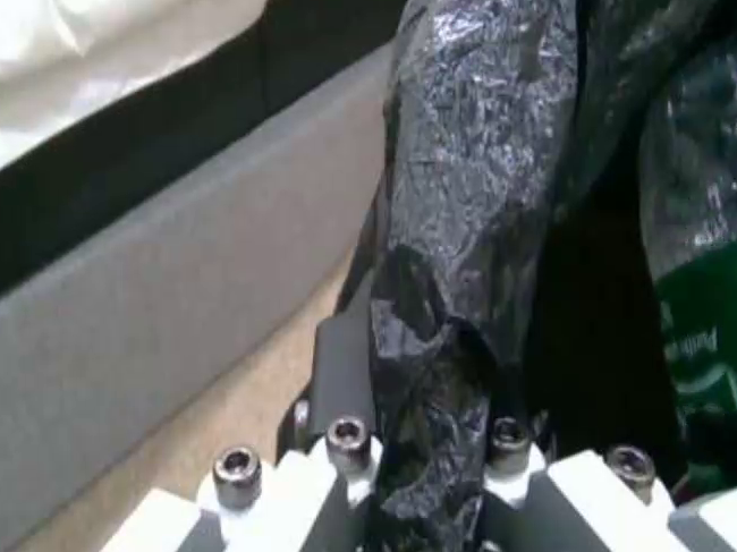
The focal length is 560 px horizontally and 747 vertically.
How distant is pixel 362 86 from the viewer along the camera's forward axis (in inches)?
30.27

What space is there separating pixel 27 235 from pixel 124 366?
0.131 meters

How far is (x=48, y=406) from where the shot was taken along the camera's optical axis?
0.457 meters

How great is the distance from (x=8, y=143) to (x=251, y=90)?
0.951 ft

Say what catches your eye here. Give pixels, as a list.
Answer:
- black bag (458, 256)

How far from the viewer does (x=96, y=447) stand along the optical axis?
505 millimetres

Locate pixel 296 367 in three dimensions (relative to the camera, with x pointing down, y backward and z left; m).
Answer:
(0.080, -0.636, 0.084)

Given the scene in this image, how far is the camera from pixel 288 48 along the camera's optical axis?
65.3cm

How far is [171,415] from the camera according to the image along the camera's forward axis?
0.572 m

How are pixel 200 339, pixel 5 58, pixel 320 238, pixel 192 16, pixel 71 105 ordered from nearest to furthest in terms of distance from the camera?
pixel 5 58
pixel 71 105
pixel 192 16
pixel 200 339
pixel 320 238

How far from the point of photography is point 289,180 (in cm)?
65.4

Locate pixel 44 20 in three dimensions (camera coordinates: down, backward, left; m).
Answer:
(-0.122, -0.349, 0.207)

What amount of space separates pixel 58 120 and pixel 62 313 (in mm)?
129

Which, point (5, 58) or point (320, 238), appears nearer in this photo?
point (5, 58)

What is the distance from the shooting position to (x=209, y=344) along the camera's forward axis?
0.592 meters

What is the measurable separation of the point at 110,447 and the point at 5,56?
29.4 centimetres

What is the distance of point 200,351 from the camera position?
1.913 feet

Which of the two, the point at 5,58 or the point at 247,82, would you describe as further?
the point at 247,82
